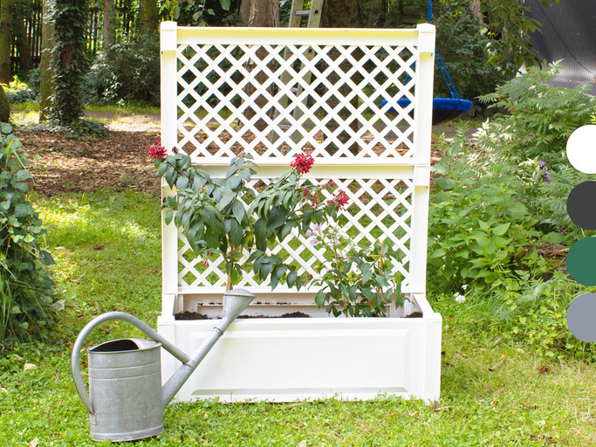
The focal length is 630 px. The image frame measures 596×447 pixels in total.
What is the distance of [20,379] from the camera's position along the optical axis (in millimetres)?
3019

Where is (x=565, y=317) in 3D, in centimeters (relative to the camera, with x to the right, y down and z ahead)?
(148, 52, 349)

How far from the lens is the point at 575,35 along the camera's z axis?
9571 millimetres

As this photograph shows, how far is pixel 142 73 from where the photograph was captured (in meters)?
14.1

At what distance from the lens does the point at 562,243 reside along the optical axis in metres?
4.05

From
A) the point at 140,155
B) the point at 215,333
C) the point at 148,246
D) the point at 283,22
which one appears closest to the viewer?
the point at 215,333

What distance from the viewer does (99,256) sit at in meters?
4.88

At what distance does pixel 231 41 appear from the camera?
3.03m

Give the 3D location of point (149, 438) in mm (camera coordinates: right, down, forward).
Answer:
(-607, 881, 2573)

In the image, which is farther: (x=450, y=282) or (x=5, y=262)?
(x=450, y=282)

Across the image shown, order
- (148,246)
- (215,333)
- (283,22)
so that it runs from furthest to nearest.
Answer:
(283,22), (148,246), (215,333)

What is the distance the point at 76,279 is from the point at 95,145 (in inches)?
200

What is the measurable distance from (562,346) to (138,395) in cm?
231

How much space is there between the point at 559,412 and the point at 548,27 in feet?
27.1

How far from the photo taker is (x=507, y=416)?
2811 mm

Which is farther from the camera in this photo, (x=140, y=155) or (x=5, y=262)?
(x=140, y=155)

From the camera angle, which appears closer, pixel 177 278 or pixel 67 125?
pixel 177 278

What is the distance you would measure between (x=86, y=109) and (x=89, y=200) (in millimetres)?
7464

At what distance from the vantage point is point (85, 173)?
297 inches

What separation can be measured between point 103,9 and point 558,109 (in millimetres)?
14749

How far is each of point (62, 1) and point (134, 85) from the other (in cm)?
484

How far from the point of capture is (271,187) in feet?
9.73

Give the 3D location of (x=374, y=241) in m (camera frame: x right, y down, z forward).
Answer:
(0.39, 0.09, 3.24)
